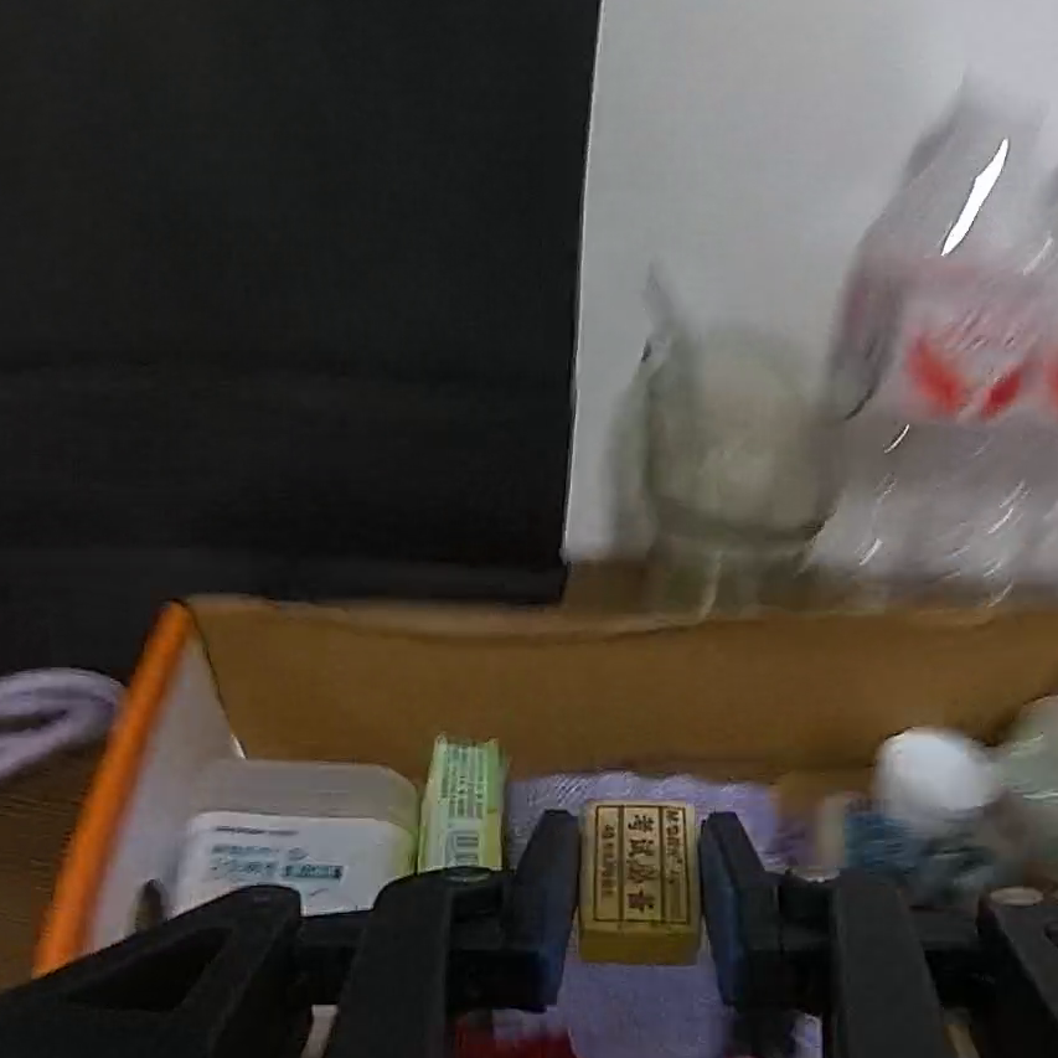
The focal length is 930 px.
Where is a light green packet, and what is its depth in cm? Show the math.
Location: (464, 800)
Opposite edges: (420, 802), (504, 805)
Size in the image = sqrt((504 - 420)^2 + (805 - 802)^2) = 84 px
True size ≈ 2.2 cm
Depth = focal length * true size / size in the image = 930 * 2.2 / 84 = 24.4 cm
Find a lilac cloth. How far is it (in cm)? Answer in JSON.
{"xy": [649, 1026], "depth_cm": 22.5}
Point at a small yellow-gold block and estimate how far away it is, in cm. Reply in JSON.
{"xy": [635, 880], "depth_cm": 12.8}
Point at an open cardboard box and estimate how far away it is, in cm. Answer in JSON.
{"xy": [595, 669], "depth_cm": 27.5}
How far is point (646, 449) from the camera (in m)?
0.363
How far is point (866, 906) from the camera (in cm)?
9.1
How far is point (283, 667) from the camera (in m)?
0.261
